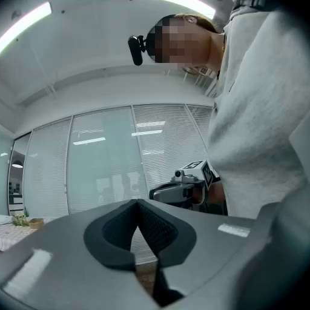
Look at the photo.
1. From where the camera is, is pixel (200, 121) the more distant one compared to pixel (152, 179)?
yes
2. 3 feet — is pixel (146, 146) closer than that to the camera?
no
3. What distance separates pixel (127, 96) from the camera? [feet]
4.6 feet
